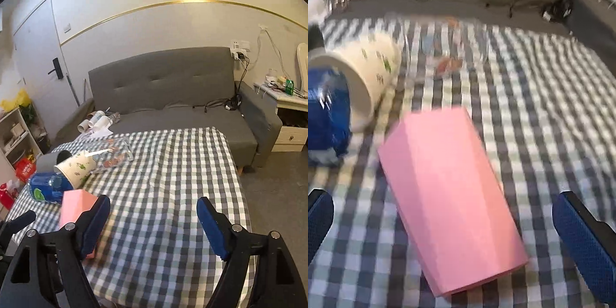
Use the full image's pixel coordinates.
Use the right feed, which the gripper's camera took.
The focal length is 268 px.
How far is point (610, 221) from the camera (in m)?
0.17
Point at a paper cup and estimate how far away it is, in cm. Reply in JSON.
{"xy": [361, 76], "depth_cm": 18.5}
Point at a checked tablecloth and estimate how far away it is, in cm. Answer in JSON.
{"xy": [561, 124], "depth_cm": 24.6}
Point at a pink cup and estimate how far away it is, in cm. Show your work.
Pixel: (452, 201)
Edges: (400, 217), (496, 177)
Apparent span = sqrt((496 - 400)^2 + (217 - 177)^2) = 104 px
Real span ≈ 5.4 cm
Distance from the camera = focal length * real span / apparent span = 268 * 5.4 / 104 = 13.9 cm
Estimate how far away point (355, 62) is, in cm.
18.8
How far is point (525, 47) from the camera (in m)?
0.34
